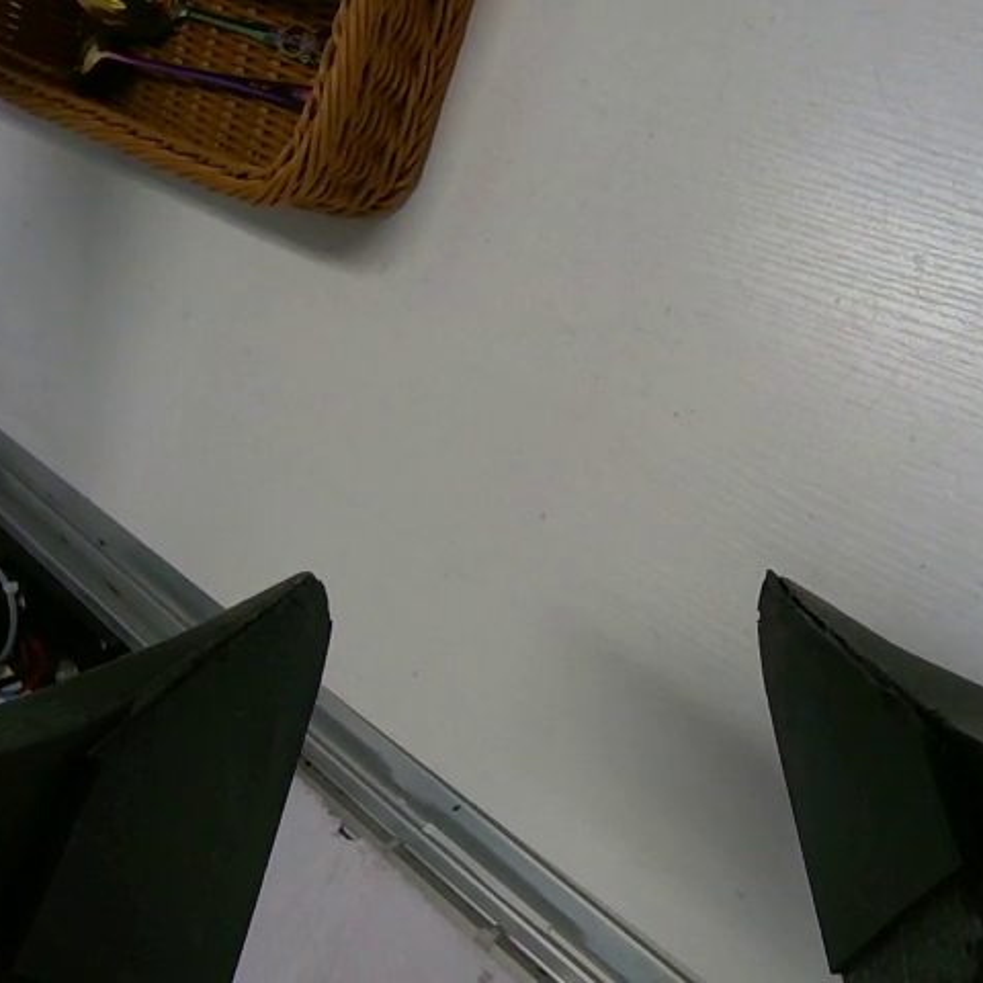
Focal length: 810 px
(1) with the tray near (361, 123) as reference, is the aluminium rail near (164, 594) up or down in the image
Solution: down
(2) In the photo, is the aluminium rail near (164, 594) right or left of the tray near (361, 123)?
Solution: left
